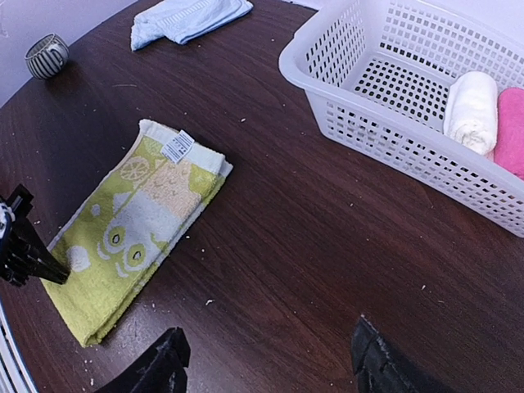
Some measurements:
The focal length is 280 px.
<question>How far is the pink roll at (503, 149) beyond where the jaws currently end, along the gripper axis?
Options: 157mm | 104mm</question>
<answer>157mm</answer>
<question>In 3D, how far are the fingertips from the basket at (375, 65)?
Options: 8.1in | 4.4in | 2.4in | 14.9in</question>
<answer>14.9in</answer>
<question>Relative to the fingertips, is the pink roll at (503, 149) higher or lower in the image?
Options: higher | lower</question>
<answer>higher</answer>
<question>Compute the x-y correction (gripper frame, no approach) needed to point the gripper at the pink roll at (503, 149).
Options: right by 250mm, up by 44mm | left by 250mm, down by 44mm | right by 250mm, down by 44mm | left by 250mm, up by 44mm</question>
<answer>right by 250mm, up by 44mm</answer>
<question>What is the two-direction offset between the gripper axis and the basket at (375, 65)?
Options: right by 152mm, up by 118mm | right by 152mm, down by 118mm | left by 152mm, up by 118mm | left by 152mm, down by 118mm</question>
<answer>right by 152mm, up by 118mm</answer>
